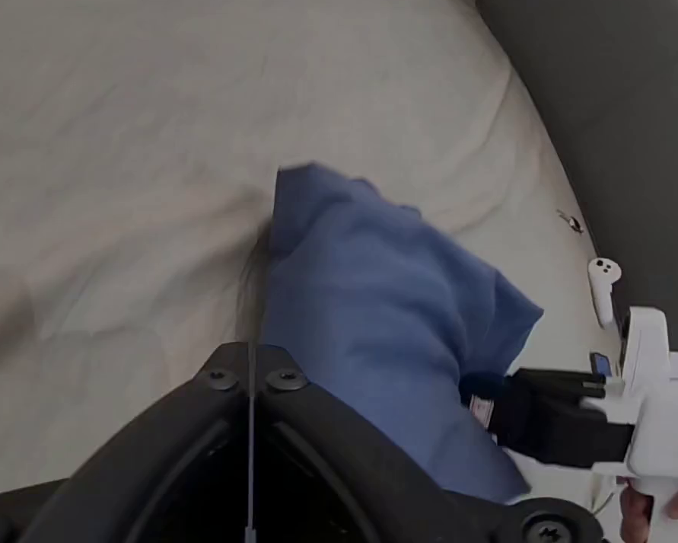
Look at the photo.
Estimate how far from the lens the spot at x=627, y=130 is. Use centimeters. 82.2
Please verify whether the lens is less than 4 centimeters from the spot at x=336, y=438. no
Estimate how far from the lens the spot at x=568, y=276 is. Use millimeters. 642
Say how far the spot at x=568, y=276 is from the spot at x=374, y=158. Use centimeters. 46.2
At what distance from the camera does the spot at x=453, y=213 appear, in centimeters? 40.9
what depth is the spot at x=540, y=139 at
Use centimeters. 88.4
